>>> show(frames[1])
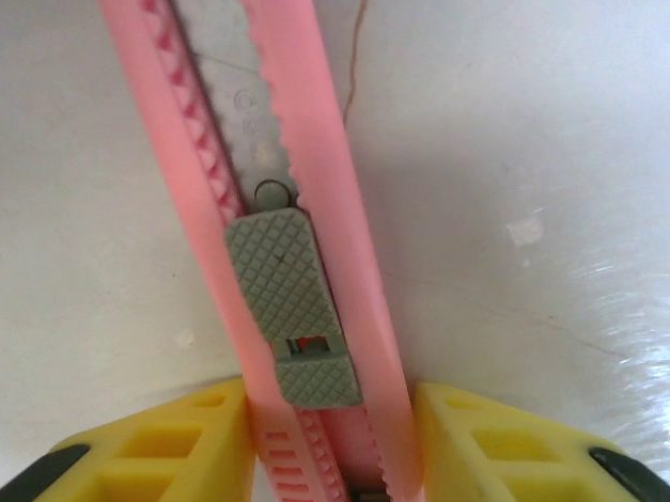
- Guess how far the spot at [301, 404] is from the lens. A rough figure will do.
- 79 mm
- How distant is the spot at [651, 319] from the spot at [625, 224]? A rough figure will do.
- 22 mm
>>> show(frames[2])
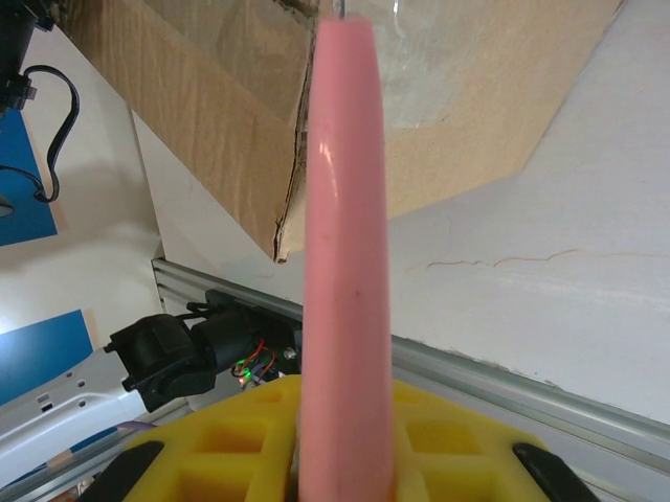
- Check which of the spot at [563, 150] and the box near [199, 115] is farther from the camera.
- The spot at [563, 150]
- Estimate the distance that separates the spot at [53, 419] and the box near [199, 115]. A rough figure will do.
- 345 mm
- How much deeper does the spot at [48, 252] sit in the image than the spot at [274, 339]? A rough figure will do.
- 153 mm
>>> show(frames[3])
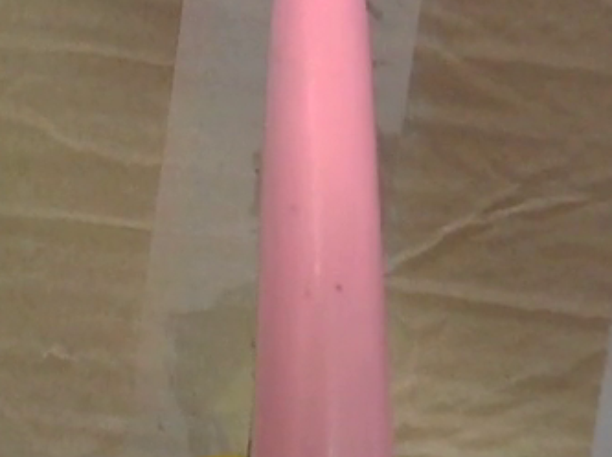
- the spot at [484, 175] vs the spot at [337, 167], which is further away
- The spot at [484, 175]
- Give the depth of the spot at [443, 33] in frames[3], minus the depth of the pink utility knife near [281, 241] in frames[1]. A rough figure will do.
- 70 mm
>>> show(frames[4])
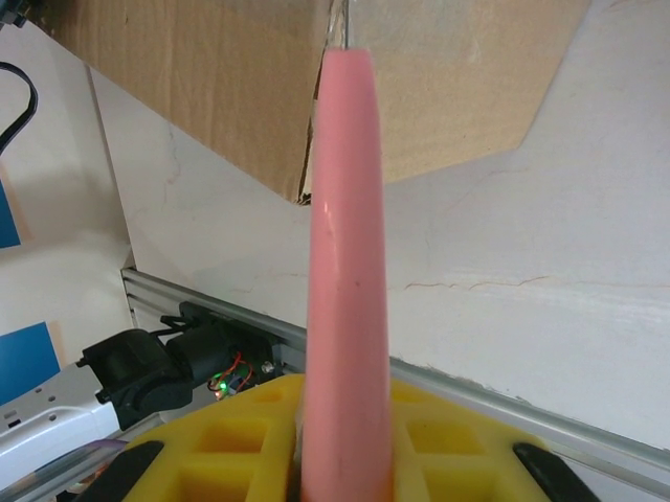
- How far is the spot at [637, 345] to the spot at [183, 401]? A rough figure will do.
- 399 mm
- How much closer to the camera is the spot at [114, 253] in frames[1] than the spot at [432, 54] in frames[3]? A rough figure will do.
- 59 mm
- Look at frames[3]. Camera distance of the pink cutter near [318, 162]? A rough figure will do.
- 65 mm
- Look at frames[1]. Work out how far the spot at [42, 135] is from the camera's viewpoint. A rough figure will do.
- 67 mm
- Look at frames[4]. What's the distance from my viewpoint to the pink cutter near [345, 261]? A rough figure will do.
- 62 mm
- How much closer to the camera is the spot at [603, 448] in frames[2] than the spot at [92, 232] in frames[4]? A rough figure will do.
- 434 mm
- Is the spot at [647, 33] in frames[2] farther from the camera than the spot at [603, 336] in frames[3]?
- Yes
